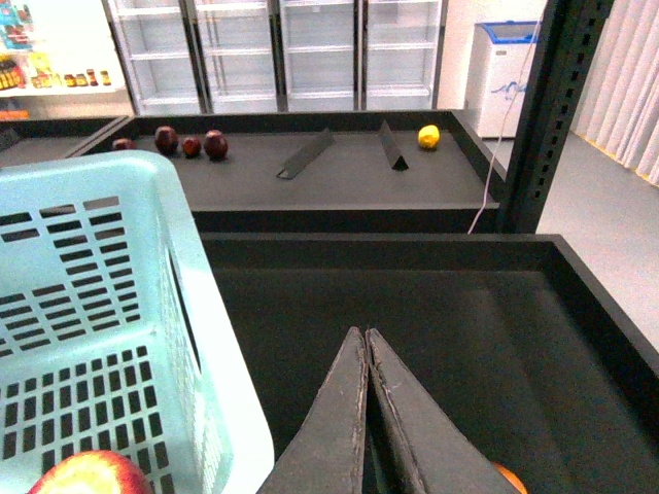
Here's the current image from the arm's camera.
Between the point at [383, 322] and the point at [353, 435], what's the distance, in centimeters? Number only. 62.5
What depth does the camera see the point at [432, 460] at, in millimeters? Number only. 61
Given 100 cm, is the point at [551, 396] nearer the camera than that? yes
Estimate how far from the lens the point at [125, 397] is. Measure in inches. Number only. 14.5
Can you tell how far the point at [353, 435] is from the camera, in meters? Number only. 0.065
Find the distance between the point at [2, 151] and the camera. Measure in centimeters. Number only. 141.0
